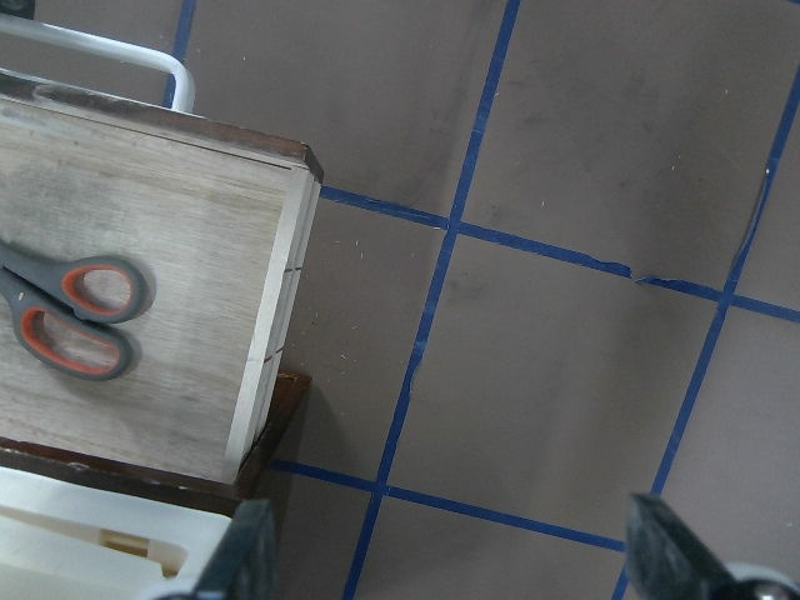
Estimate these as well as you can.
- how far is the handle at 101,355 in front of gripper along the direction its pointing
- Looks like 7.9 in.
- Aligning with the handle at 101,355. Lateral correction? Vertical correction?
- Translate 7.9 in left and 0.1 in up.
